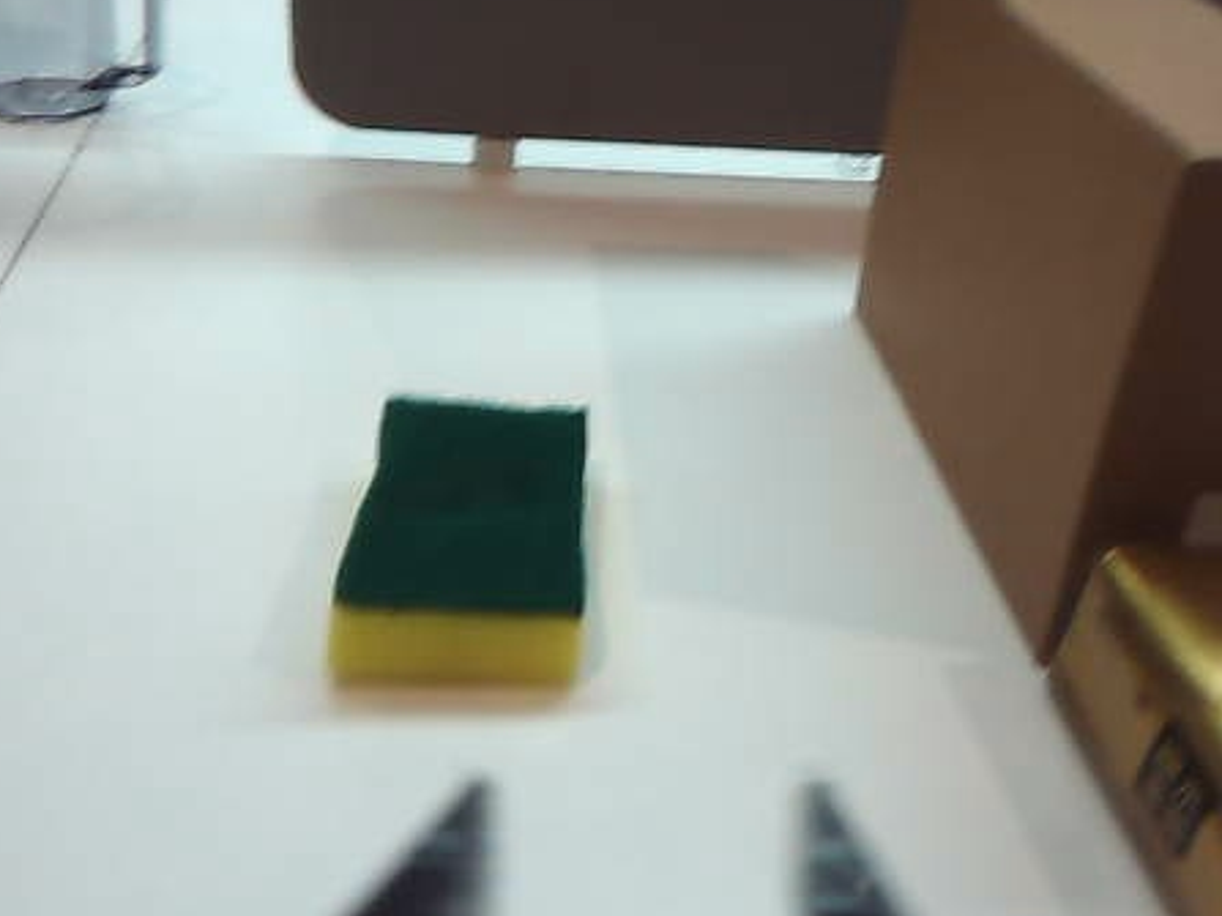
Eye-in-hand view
A gripper closing on the sponge @ 466,537 needs an opening of about 6.8 cm.
The sponge @ 466,537 appears at a camera distance of 37.3 cm.
